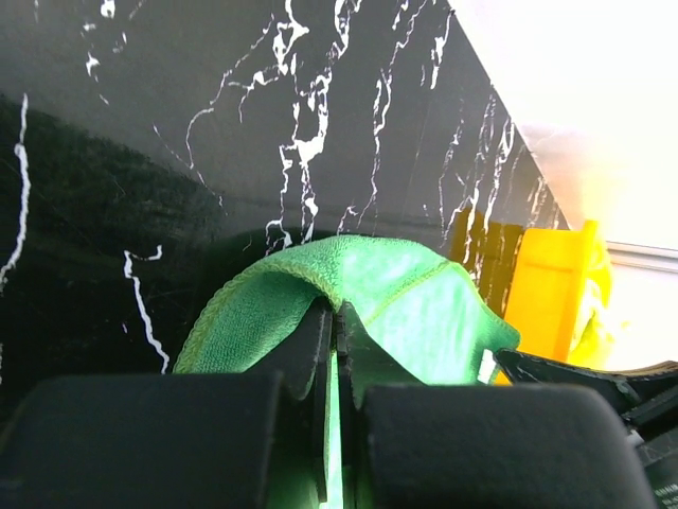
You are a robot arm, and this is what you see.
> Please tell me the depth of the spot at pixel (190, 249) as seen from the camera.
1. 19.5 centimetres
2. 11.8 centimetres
2
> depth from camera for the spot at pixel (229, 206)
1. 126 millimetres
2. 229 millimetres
1
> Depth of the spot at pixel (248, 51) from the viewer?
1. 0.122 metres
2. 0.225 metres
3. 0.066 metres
1
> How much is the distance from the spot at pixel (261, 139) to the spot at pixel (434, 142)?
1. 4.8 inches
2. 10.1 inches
1
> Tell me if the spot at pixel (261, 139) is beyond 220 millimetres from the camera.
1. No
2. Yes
1
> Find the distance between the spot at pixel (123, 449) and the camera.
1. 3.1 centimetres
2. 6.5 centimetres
1
